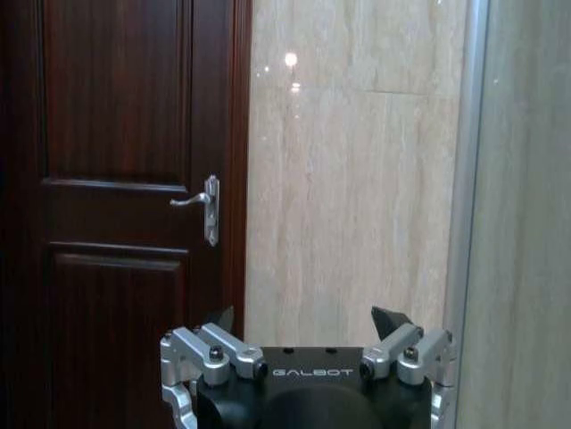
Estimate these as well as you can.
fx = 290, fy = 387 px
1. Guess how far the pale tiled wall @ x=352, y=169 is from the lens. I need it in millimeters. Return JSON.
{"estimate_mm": 716}
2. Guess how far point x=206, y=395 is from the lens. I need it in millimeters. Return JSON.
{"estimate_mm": 118}
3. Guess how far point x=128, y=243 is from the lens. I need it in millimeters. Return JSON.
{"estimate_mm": 843}
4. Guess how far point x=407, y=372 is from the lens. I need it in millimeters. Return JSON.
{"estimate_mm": 125}
